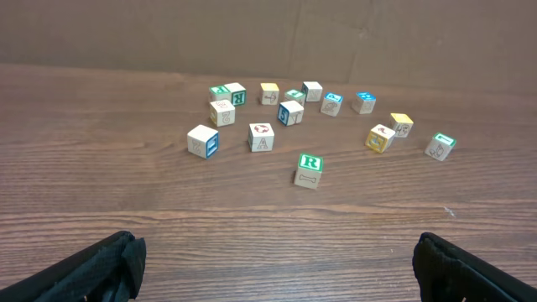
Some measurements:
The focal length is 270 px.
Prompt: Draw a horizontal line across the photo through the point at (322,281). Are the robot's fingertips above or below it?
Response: above

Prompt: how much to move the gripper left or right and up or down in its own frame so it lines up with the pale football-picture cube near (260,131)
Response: left: 1.3 cm / down: 7.0 cm

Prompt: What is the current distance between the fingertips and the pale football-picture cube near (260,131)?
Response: 29.4 cm

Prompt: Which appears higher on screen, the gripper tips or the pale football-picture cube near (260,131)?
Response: the pale football-picture cube near (260,131)

